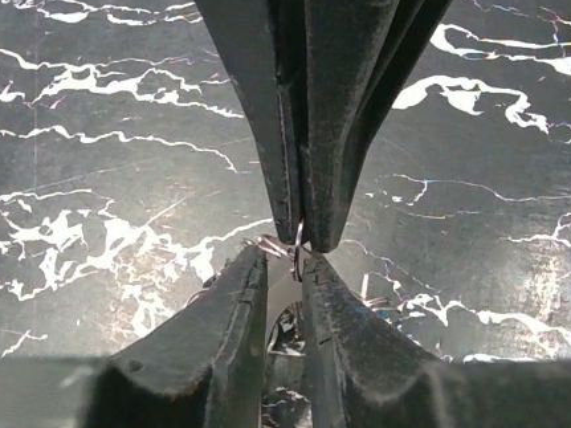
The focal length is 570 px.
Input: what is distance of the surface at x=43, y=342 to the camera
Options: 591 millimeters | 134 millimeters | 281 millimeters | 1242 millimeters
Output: 281 millimeters
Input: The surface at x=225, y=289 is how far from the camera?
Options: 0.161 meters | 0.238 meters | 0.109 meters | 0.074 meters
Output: 0.109 meters
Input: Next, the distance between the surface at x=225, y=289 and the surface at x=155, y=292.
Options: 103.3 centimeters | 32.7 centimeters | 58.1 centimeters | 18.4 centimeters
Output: 18.4 centimeters
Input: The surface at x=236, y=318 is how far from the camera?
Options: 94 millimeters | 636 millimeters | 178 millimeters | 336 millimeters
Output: 94 millimeters
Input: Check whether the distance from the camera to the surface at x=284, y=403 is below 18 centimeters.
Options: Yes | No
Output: No
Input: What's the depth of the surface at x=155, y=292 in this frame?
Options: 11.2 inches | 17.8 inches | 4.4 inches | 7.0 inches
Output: 11.2 inches
